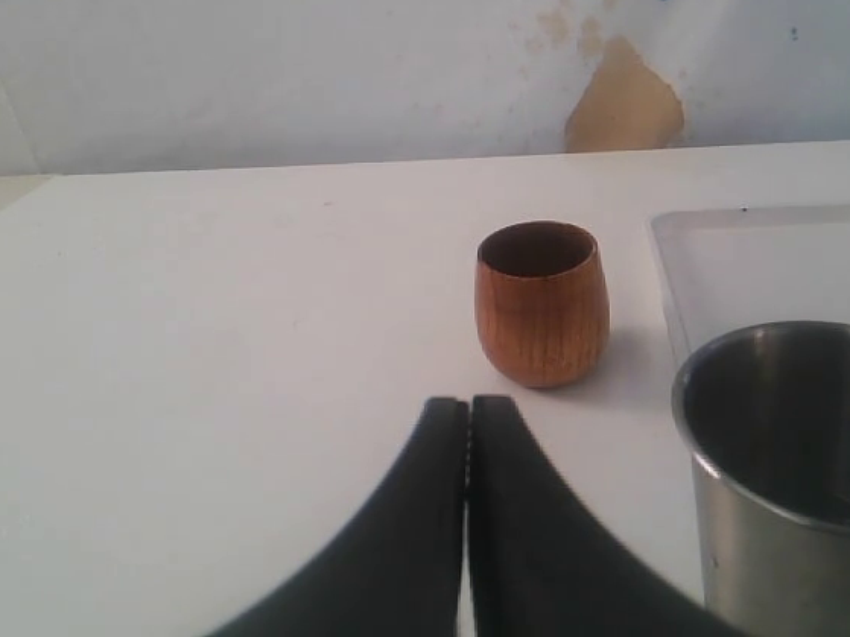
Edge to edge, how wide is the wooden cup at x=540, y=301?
Something like 7.1 cm.
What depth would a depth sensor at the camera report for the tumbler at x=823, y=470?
It's roughly 28.1 cm from the lens.
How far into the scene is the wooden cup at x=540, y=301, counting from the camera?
That's 38.2 cm.
